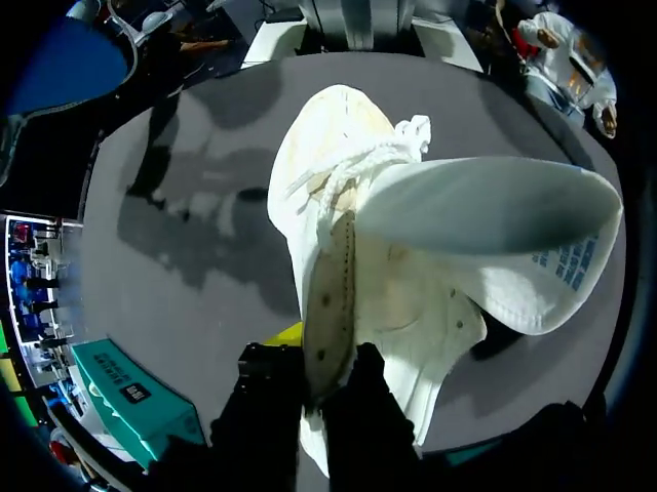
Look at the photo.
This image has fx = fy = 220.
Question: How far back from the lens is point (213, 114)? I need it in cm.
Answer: 27.2

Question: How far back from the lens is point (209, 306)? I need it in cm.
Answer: 25.6

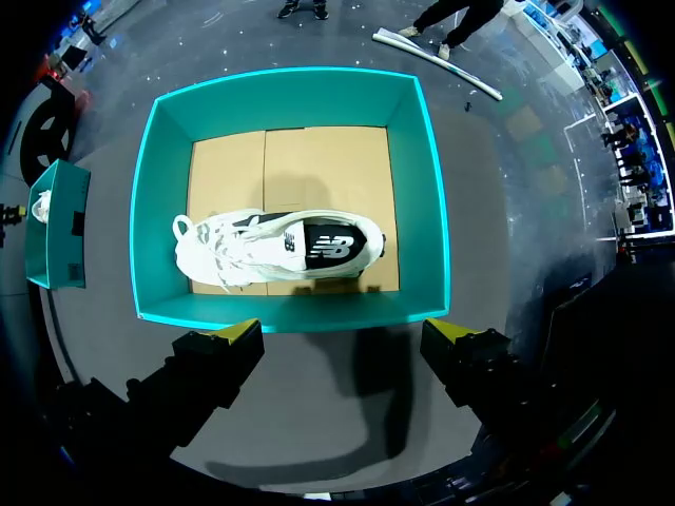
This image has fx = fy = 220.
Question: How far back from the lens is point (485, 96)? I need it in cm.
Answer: 134.3

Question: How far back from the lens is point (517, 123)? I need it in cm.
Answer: 137.9

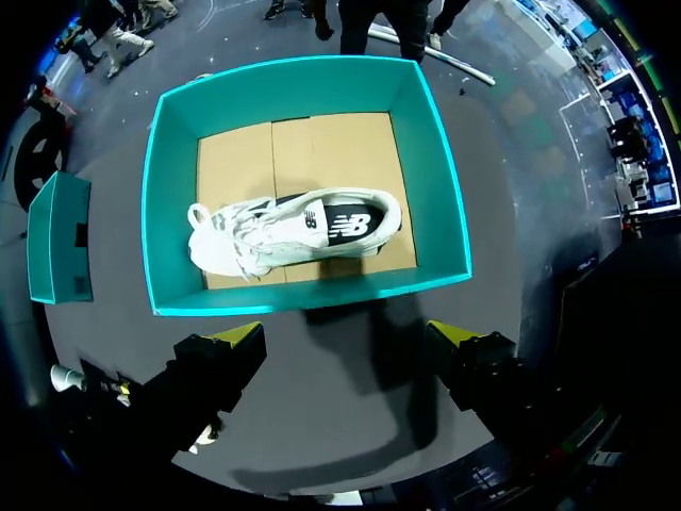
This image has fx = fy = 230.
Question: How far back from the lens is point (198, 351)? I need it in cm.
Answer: 6.3

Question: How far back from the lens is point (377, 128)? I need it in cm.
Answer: 35.8

